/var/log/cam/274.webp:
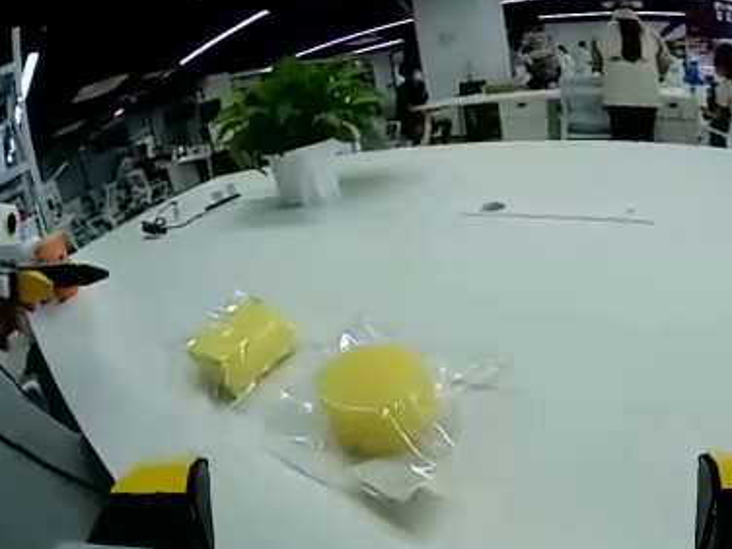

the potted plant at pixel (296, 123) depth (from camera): 79.7 cm
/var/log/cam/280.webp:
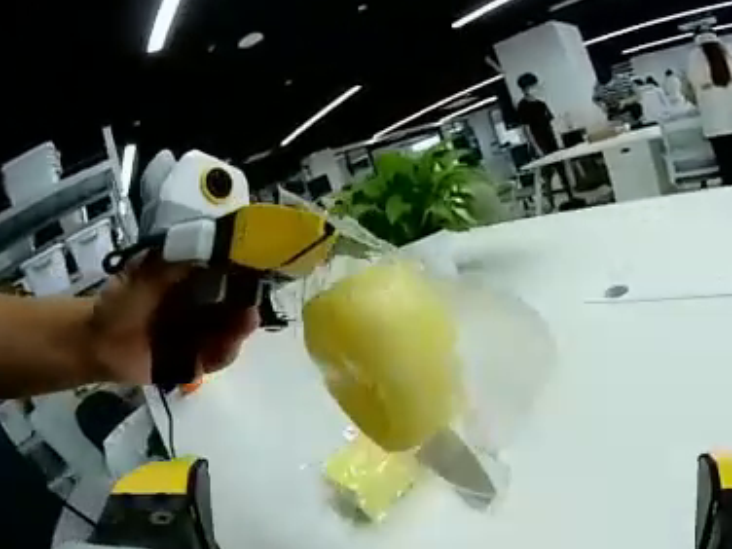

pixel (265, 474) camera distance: 48.2 cm
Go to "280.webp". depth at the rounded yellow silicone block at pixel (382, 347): 14.3 cm
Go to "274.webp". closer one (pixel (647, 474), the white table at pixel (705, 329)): pixel (647, 474)
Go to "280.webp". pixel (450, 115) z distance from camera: 534.6 cm
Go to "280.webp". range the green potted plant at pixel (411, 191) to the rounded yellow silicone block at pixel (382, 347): 71.5 cm
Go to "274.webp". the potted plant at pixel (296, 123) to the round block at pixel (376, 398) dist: 68.9 cm
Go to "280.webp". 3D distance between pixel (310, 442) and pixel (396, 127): 543.3 cm
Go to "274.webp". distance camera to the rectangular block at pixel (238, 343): 36.6 cm
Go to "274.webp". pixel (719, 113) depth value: 166.8 cm
